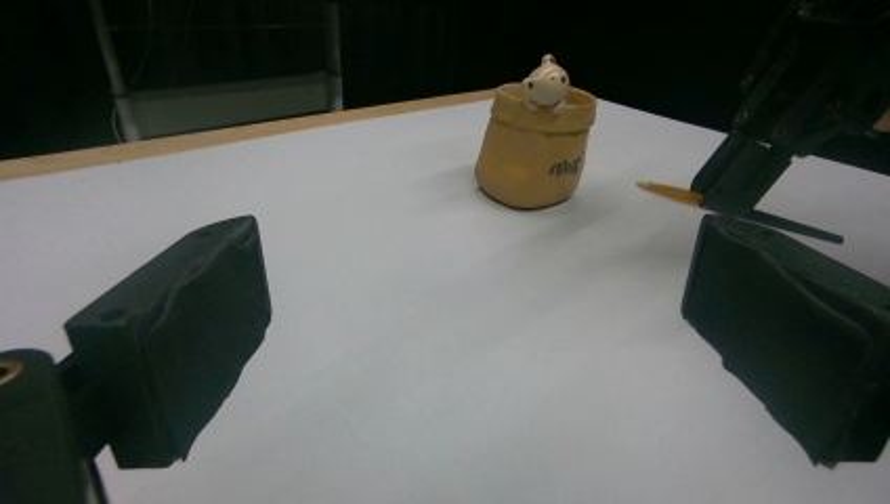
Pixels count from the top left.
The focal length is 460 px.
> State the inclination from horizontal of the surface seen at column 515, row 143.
85°
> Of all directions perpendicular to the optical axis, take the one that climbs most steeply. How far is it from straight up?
33°
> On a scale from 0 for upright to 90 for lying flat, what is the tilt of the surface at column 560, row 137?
3°
